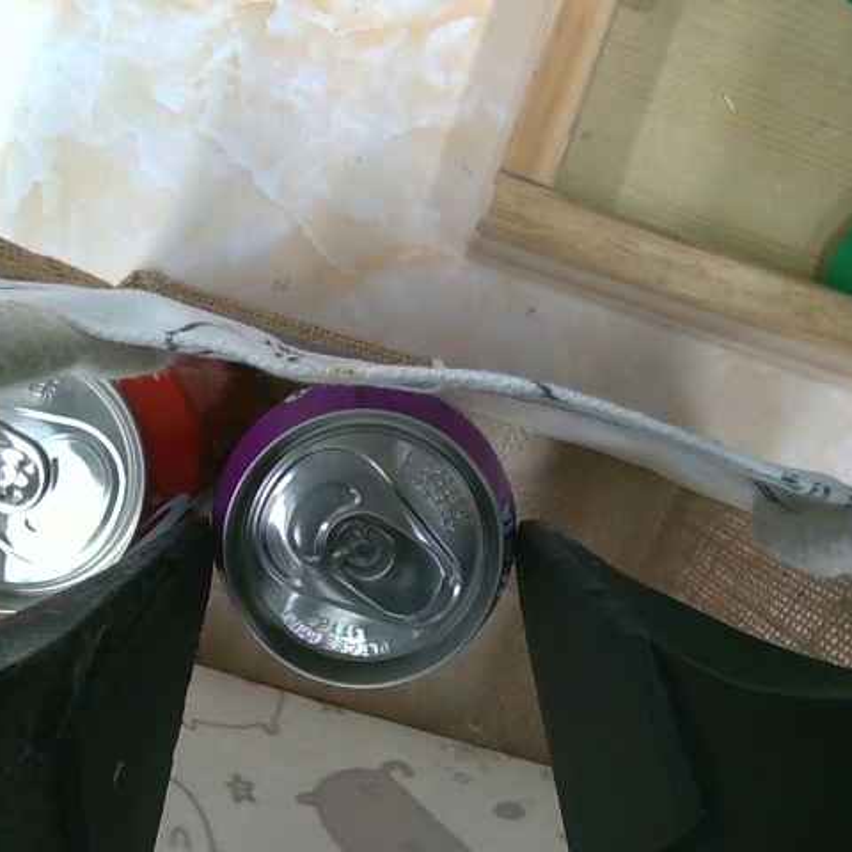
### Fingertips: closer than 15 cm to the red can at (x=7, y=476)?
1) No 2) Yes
2

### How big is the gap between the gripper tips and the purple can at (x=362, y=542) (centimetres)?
1.6 cm

